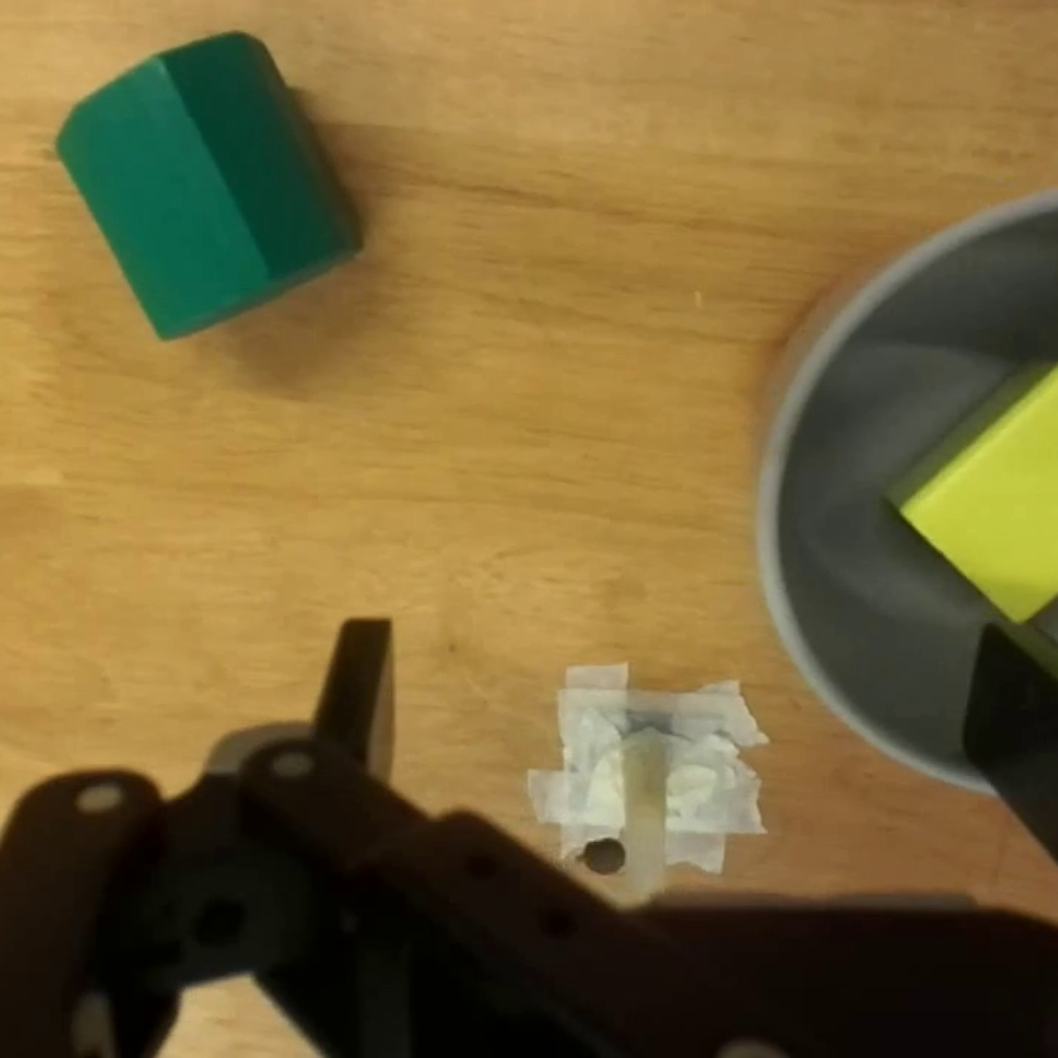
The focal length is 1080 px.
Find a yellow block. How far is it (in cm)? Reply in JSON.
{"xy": [1044, 479], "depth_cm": 17.6}
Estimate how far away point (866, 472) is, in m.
0.200
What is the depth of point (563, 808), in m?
0.233
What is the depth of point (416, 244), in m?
0.205
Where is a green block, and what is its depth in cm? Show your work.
Position in the image: (188, 152)
Edges: (142, 64), (268, 299)
Apparent size = √((268 − 142)² + (299 − 64)²) = 267 px
True size ≈ 4.0 cm
Distance = focal length × true size / apparent size = 1080 × 4.0 / 267 = 16.2 cm
